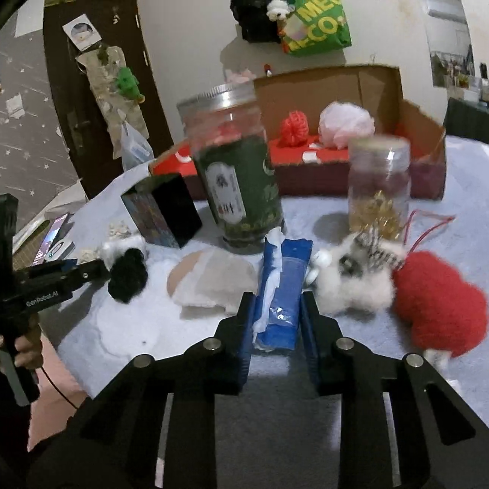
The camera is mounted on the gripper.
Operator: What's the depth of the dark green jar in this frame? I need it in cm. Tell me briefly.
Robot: Maybe 13 centimeters.
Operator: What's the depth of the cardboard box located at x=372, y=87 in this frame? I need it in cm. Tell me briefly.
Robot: Maybe 33 centimeters.
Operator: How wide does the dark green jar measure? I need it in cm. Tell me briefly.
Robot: Around 5 centimeters across.
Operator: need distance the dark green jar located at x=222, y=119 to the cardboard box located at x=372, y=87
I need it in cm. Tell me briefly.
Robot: Best guess: 36 centimeters.
